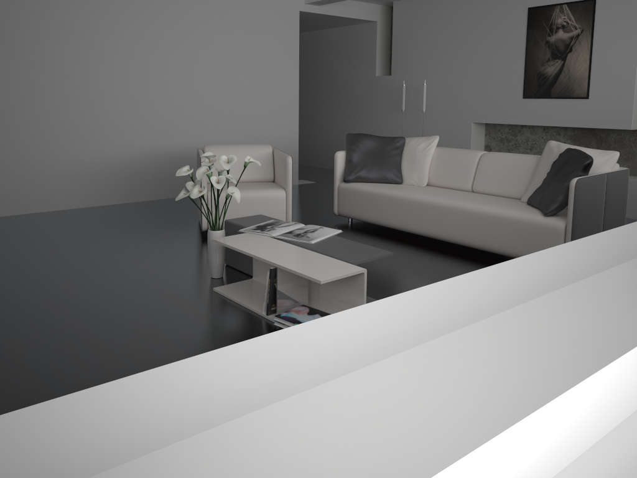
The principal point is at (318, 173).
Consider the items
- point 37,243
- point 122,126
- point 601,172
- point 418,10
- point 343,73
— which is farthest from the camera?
point 343,73

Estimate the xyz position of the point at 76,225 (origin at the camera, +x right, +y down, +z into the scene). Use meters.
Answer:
(-2.15, 0.46, 4.86)

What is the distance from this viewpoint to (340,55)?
8.61 m

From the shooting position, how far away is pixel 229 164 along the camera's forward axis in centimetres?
321

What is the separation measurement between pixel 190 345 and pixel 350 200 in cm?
263

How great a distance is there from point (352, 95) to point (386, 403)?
823 centimetres

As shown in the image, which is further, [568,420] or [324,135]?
[324,135]

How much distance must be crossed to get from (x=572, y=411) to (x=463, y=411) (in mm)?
95

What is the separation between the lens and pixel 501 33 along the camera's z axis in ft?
20.9

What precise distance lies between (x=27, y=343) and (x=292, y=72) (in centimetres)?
512

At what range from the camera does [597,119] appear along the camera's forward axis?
5.60 metres

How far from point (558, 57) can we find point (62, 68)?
511cm

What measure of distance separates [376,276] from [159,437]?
3.21m

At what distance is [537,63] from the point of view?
6050mm

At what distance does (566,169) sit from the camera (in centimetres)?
368

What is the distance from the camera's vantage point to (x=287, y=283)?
2845 millimetres

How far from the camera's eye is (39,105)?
5294 mm

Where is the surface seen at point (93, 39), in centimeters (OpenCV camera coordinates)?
(-227, -135, 554)

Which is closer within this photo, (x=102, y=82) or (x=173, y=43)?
(x=102, y=82)

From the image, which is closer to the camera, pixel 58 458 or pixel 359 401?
pixel 359 401

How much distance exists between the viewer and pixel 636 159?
18.4 feet

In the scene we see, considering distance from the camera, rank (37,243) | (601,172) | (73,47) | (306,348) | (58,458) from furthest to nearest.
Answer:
1. (73,47)
2. (37,243)
3. (601,172)
4. (306,348)
5. (58,458)

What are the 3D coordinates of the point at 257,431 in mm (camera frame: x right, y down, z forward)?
(-37, 155, 328)
